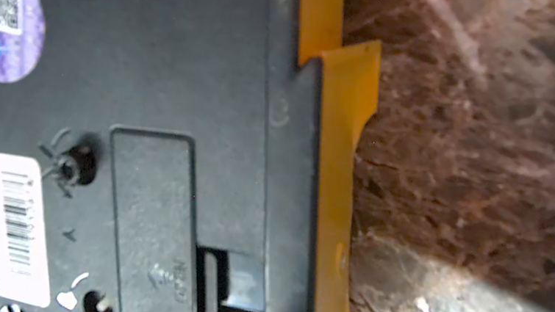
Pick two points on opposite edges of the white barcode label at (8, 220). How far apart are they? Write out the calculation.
True span ≈ 3.4 cm
Opposite edges: (3, 153), (14, 300)
Apparent span = √((14 - 3)² + (300 - 153)²) = 147 px
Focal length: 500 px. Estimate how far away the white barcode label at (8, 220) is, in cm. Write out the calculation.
Depth = focal length · true span / apparent span = 500 · 3.4 / 147 = 11.6 cm
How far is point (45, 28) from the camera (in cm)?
10.5
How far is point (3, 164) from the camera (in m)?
0.11
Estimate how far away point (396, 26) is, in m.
0.11
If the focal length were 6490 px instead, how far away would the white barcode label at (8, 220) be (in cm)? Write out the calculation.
Depth = focal length · true span / apparent span = 6490 · 3.4 / 147 = 150.1 cm
